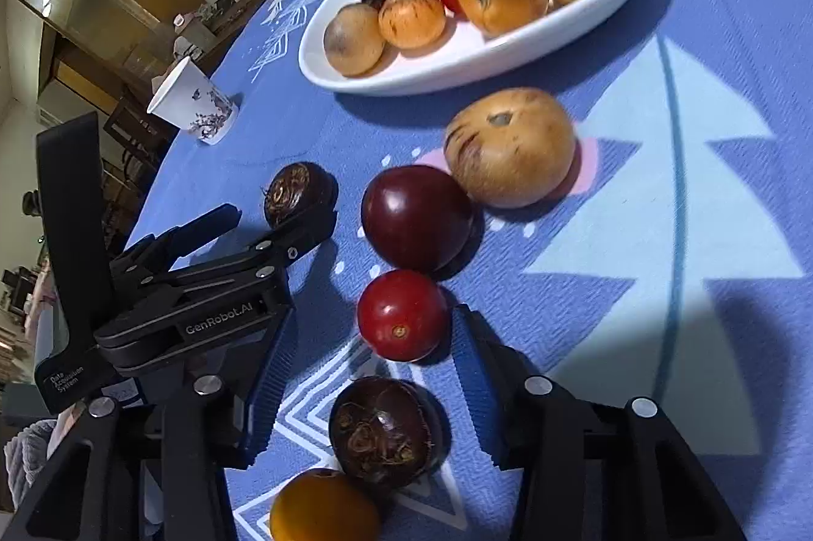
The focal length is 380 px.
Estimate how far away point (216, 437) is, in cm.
6.3
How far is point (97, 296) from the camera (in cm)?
11.5
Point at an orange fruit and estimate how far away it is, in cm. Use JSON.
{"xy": [324, 518], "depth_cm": 8.7}
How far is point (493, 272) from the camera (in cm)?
12.9
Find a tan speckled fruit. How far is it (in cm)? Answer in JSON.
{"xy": [510, 148], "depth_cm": 10.9}
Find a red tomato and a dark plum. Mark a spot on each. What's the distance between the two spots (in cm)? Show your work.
Red tomato: at (402, 314), depth ≈ 11.2 cm
Dark plum: at (417, 218), depth ≈ 12.1 cm
Difference across the image ≈ 3.0 cm
Depth difference = 12.1 - 11.2 = 0.9 cm
Straight-line distance = √(difference across the image² + depth difference²) = √(3.0² + 0.9²) = 3.1 cm
